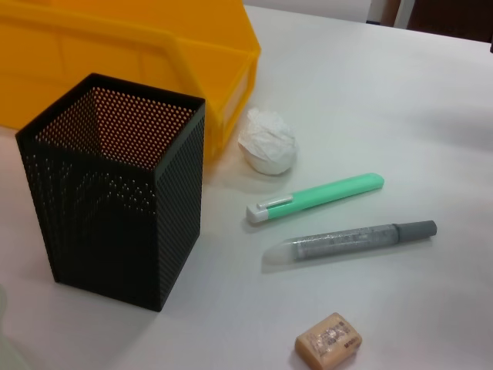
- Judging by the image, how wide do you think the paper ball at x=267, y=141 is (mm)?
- 49 millimetres
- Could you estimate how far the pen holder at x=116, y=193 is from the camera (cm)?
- 23.2 centimetres
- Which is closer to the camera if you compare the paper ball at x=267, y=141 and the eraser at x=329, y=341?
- the eraser
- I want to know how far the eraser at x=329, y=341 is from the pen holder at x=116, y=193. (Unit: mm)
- 141 millimetres
